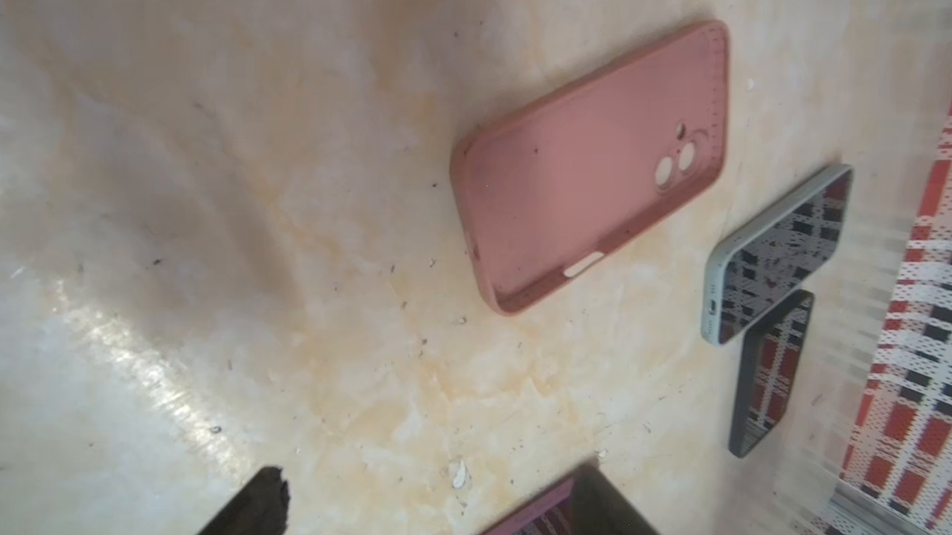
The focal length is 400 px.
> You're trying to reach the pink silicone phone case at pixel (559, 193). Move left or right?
right
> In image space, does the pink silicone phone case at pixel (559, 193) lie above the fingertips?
yes
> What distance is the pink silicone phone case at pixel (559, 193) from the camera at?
6.8 inches
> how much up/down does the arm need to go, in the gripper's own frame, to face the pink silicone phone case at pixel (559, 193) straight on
up: 1.4 inches
